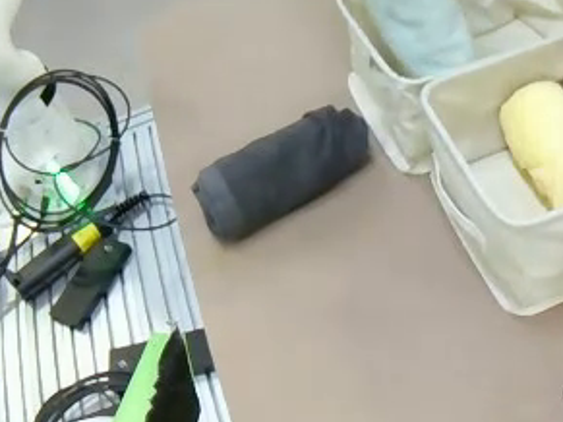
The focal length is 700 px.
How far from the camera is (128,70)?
271.6 centimetres

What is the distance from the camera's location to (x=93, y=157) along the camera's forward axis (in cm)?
113.4

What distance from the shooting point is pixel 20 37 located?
3170mm

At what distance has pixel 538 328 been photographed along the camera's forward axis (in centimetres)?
63.2

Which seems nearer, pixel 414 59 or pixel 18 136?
pixel 414 59

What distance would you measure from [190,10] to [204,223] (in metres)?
0.496

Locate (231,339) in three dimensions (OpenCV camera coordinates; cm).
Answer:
(-5.4, 13.3, 71.9)

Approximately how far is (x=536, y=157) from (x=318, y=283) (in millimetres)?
265

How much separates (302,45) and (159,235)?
35.4 centimetres

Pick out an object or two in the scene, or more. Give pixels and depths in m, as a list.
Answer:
- cart (43, 241): 1.088 m

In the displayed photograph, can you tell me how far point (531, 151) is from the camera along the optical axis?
0.704 metres

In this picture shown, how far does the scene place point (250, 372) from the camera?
688 mm

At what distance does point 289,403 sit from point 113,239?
49.2 cm

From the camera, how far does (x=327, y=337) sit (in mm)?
691

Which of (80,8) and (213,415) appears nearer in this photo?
(213,415)

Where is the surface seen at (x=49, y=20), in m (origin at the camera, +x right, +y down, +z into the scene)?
(-1.150, -0.889, 3.208)

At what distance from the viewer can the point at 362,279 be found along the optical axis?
28.56 inches

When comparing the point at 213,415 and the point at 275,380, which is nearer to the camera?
the point at 275,380
